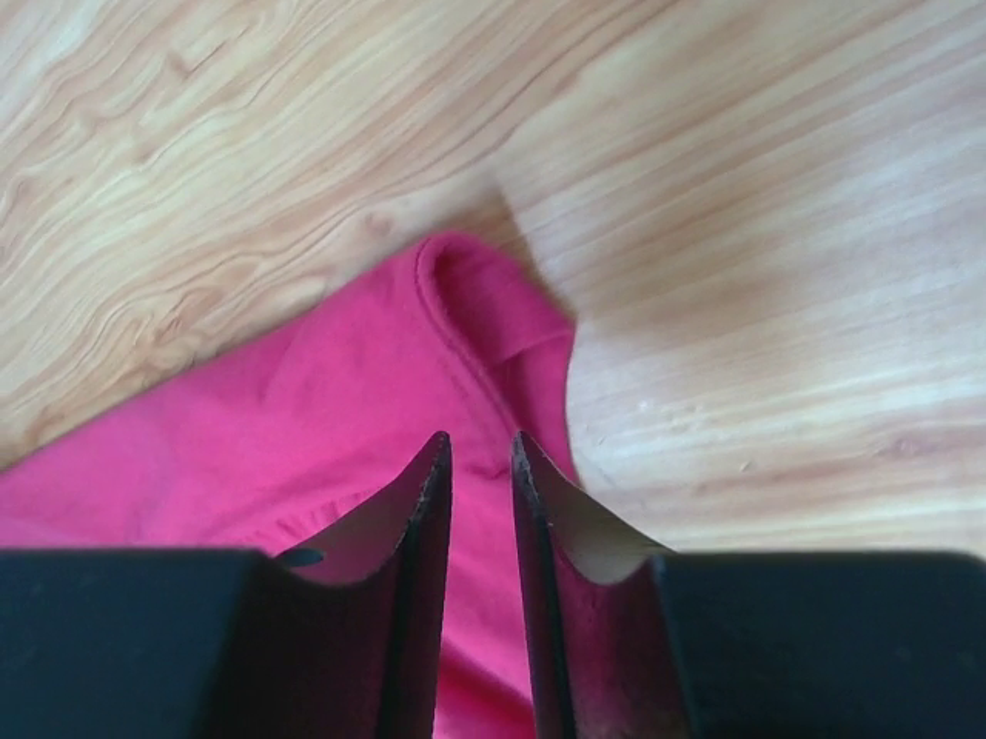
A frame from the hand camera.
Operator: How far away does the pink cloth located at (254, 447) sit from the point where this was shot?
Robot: ~0.222m.
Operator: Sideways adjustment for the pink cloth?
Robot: 0.085m to the left.
